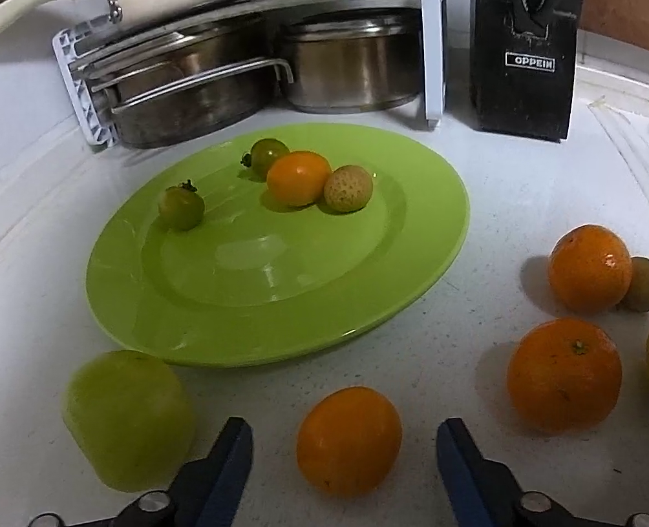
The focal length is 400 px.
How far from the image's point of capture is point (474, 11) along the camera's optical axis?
265 millimetres

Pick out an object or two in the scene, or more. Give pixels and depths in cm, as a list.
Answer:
- green apple (129, 418): 10.6 cm
- green plate (233, 330): 15.9 cm
- pale bumpy round fruit (349, 188): 21.6 cm
- small orange fruit (298, 177): 22.3 cm
- counter (510, 196): 23.5 cm
- rack (432, 28): 25.0 cm

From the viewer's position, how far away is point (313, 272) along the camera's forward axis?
0.193m

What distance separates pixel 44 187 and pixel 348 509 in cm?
45.4

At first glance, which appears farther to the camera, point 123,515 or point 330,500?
point 330,500

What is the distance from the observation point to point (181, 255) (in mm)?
222

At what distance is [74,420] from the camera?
10.2cm

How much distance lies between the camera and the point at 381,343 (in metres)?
0.161

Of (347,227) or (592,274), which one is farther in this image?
(347,227)

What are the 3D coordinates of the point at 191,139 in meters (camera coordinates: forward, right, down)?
(0.386, -0.137, -0.133)

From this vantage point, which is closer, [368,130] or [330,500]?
[330,500]

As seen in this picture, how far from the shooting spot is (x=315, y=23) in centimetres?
31.9

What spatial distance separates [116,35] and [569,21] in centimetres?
43.1

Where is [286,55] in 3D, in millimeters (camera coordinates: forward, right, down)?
(351, -38, -205)

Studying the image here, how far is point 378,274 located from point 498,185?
130 millimetres

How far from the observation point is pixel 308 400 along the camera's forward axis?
14.6 centimetres

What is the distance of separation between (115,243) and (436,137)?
254 mm

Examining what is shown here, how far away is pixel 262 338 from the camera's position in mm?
152
